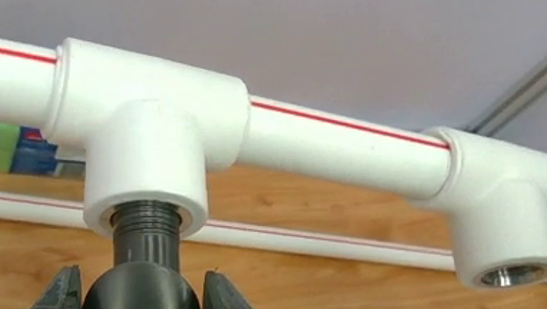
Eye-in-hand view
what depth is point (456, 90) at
about 91.9 centimetres

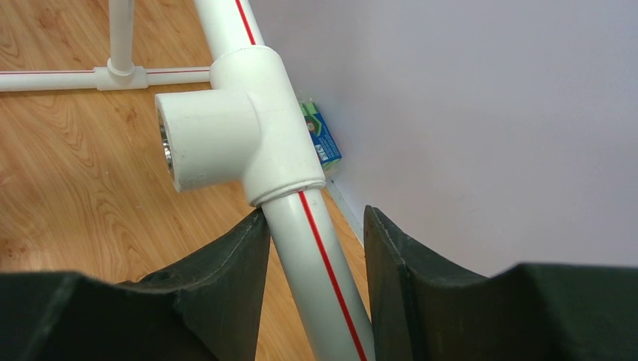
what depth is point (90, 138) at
about 45.5 centimetres

